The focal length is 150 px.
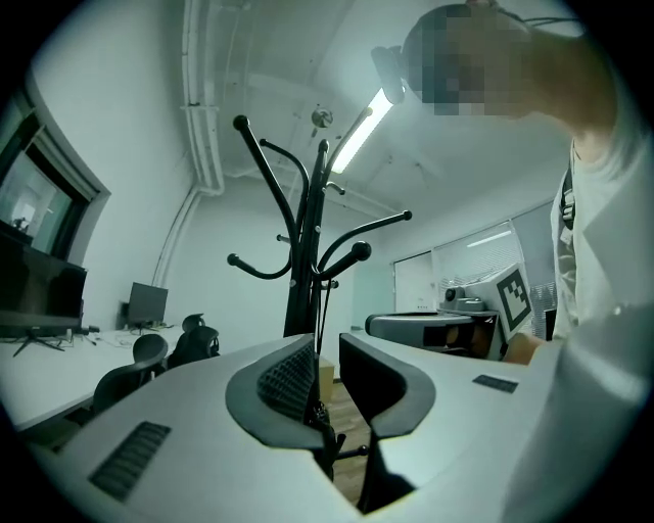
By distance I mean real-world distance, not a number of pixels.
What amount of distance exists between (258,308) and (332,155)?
2271 millimetres

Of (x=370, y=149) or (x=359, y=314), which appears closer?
(x=370, y=149)

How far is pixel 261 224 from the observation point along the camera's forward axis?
2.391 meters

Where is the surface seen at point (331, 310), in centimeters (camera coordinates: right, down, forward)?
(6.5, 87.7, 260.3)

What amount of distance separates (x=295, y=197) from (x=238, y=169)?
3.756ft

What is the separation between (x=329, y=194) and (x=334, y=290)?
1.885 meters

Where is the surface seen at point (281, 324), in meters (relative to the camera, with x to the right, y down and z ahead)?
(-0.701, 0.981, 2.181)

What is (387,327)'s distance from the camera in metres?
0.141

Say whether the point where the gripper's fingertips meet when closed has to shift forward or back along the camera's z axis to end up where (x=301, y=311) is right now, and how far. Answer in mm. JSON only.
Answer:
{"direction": "forward", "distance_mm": 119}

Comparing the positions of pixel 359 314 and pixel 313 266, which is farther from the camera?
pixel 359 314

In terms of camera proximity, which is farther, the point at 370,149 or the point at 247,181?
the point at 247,181

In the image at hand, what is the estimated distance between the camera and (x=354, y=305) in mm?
2812

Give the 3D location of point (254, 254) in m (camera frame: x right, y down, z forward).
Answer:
(-1.126, -0.075, 2.251)

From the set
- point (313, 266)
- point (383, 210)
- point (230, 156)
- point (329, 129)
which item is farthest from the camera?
point (383, 210)

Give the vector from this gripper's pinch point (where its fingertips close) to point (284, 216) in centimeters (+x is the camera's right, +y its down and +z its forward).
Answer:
(-7.4, -12.1, 11.7)

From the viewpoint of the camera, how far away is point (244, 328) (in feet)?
6.371

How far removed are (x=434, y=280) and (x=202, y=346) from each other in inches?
119.67

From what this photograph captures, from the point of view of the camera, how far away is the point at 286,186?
266.9 cm

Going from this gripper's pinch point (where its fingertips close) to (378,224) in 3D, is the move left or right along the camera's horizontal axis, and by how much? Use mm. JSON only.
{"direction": "right", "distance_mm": 93}

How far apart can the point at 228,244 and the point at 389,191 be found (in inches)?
124.91

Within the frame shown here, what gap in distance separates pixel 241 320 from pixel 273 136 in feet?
9.178

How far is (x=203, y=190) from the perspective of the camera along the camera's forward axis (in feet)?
6.092

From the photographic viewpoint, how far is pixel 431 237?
2.509 m

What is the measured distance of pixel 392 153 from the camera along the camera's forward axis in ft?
6.940

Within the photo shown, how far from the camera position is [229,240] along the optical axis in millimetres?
2119

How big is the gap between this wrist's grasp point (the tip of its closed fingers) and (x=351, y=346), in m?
0.024

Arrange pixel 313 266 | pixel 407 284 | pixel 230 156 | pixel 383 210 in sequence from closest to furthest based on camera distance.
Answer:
1. pixel 313 266
2. pixel 230 156
3. pixel 407 284
4. pixel 383 210
